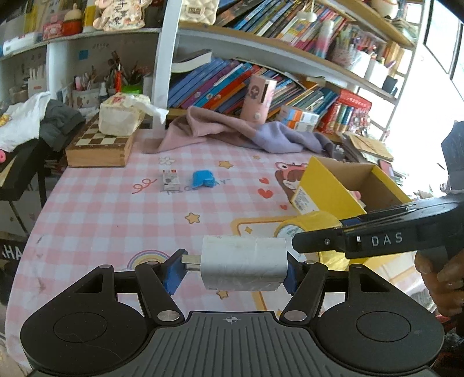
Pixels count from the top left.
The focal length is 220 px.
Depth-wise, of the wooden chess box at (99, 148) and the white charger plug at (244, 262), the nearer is the white charger plug.
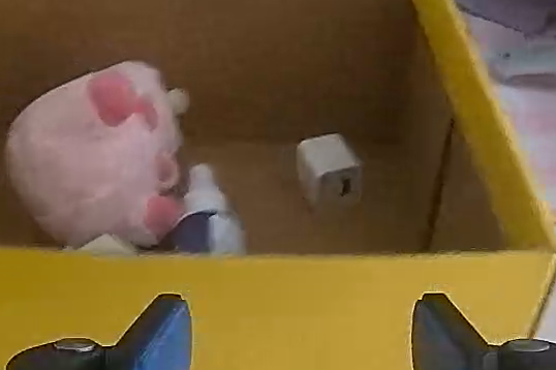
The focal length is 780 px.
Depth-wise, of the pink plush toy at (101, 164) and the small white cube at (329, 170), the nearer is the pink plush toy.
